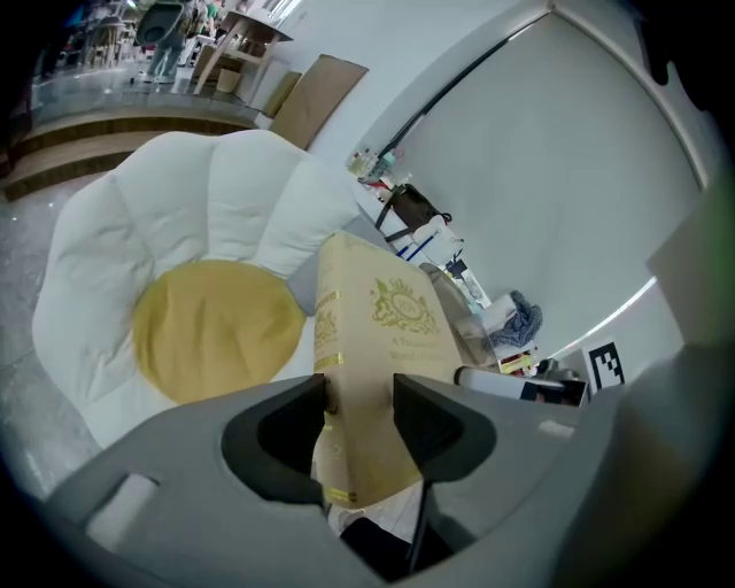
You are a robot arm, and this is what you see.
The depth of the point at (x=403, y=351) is 12.4 centimeters.
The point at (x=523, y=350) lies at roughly 77.3 centimeters from the camera.
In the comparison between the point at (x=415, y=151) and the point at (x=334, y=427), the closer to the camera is the point at (x=334, y=427).
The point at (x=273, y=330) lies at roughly 37.1 centimeters from the camera.
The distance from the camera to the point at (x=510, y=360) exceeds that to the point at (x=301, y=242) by 36.2 centimeters.
